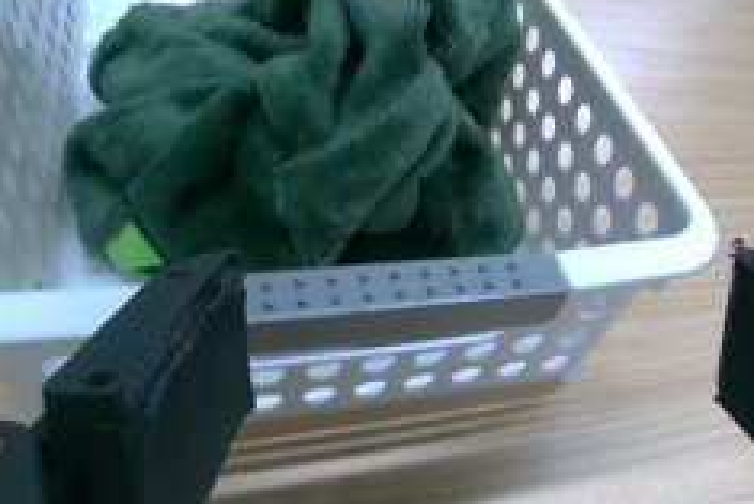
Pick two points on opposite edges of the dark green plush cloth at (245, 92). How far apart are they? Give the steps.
Real span ~ 14.0 cm
Edges: (96, 95), (500, 88)
Span in pixels = sqrt((500 - 96)**2 + (95 - 88)**2) = 404 px
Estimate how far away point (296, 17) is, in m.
0.23
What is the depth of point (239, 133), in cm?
19.1
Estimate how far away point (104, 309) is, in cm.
12.4
